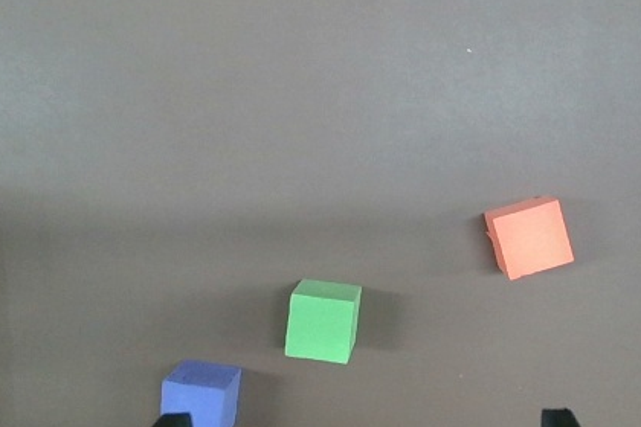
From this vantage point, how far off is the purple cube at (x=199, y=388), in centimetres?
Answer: Around 54.7 centimetres.
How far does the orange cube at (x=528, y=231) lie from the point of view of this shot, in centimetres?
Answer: Around 52.8 centimetres.
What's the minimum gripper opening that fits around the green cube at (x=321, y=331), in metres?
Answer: Around 0.061 metres.
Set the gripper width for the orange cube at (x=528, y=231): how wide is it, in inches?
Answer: Around 2.6 inches.
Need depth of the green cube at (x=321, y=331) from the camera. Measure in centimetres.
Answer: Around 54.1 centimetres.
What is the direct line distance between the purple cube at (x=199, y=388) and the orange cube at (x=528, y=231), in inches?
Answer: Around 13.3 inches.
